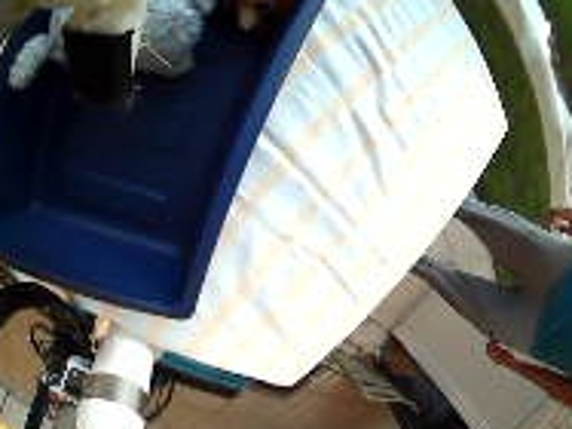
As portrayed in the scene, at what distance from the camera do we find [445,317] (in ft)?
4.416

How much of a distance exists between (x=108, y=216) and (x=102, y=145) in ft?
0.250

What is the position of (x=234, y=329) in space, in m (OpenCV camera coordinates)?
(-0.077, 0.166, 0.306)

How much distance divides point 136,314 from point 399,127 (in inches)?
17.28

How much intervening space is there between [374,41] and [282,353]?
1.589ft

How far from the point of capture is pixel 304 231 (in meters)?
0.291

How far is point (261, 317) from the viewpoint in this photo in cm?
31.3

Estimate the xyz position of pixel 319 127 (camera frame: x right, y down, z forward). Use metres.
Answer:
(0.038, -0.101, 0.257)

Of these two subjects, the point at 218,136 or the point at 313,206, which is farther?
the point at 313,206

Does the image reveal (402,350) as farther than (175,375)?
Yes

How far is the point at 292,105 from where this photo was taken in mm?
242

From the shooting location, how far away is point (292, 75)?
23.2cm

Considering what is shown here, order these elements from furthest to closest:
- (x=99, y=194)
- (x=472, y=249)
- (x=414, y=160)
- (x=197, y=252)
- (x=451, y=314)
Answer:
(x=472, y=249), (x=451, y=314), (x=414, y=160), (x=99, y=194), (x=197, y=252)

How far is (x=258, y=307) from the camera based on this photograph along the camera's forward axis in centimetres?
30.6

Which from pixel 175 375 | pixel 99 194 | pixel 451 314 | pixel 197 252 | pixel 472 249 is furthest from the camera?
pixel 472 249

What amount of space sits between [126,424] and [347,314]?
36.6cm

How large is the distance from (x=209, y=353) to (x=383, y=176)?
37.1cm

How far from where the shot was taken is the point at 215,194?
159mm

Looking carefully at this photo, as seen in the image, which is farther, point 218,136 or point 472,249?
point 472,249

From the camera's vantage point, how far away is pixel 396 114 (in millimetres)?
278

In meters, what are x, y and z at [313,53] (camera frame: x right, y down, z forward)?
(0.030, -0.182, 0.230)

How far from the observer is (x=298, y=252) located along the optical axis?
0.298 meters

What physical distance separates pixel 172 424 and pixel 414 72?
8.082 ft
